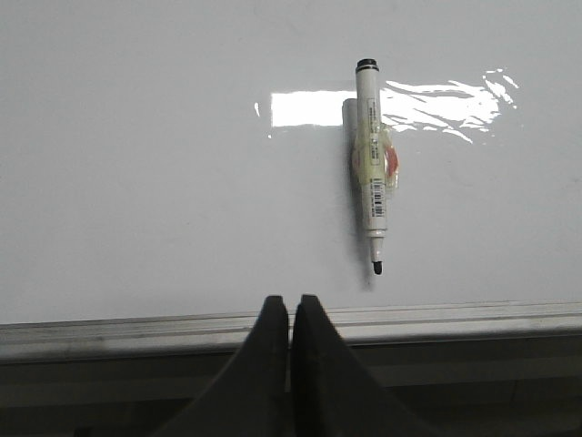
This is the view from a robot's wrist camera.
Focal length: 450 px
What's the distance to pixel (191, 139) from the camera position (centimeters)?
30.3 cm
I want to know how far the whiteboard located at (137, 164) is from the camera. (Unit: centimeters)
29.6 cm
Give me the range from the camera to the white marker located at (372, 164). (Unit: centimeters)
28.1 cm
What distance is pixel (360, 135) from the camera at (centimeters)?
29.0 cm
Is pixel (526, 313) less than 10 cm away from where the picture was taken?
no
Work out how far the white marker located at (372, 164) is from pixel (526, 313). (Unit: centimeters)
13.7 cm
